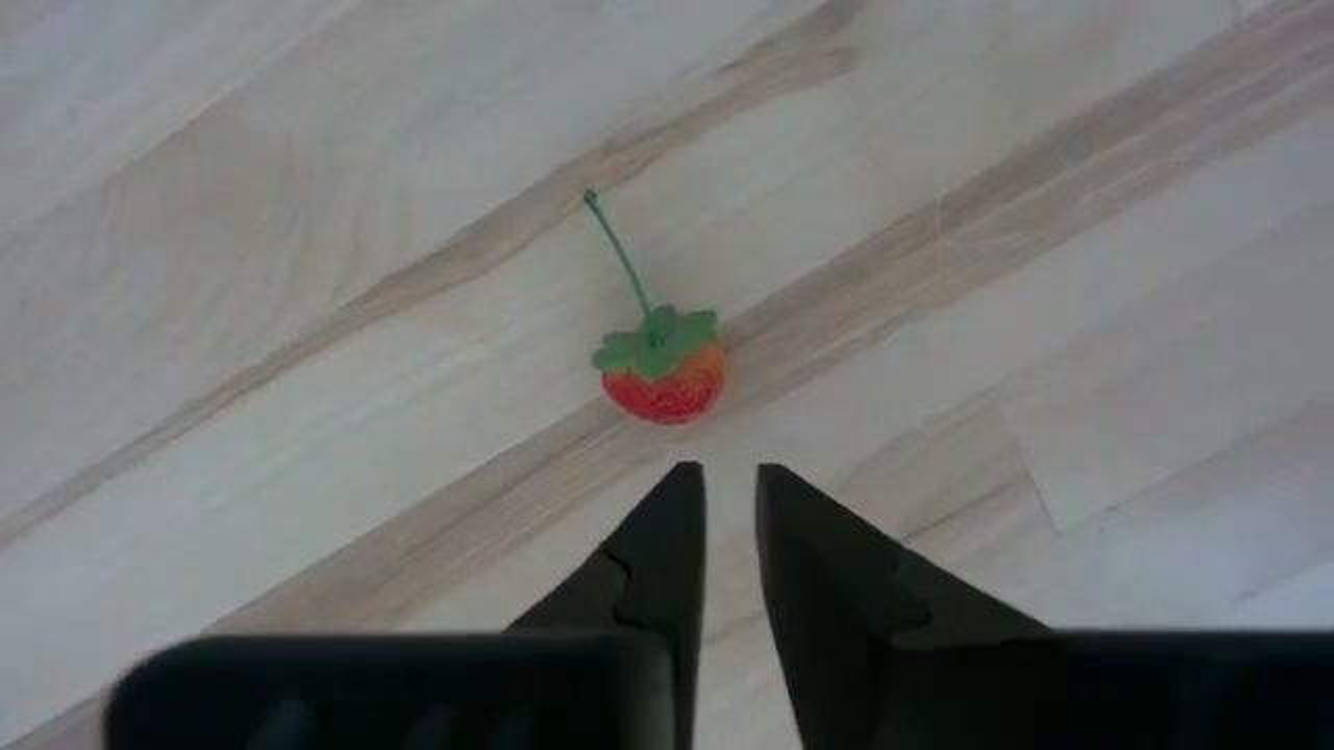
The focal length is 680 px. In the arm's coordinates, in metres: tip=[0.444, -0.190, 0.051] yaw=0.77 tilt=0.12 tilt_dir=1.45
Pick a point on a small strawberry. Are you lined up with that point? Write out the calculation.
Small strawberry: pixel (659, 361)
Spot straight below the gripper: (705, 423)
Gap right in the image ≈ -0.009 m
Gap up in the image ≈ 0.013 m
Image right, in the arm's axes = (cos(yaw), sin(yaw)) = (cos(0.77), sin(0.77)) = (0.718, 0.696)
Image up, in the arm's axes = (-sin(yaw), cos(yaw)) = (-0.696, 0.718)
Move = gap right · image right + gap up · image up = -0.009 · (0.718, 0.696) + 0.013 · (-0.696, 0.718) = (-0.016, 0.003) m
New position = tip + move = (0.444, -0.190) + (-0.016, 0.003) = (0.428, -0.187) m
Length of the move = √((-0.016)² + 0.003²) = 0.016 m
Lined up (within 0.02 m)? 0.016 < 0.02, so yes
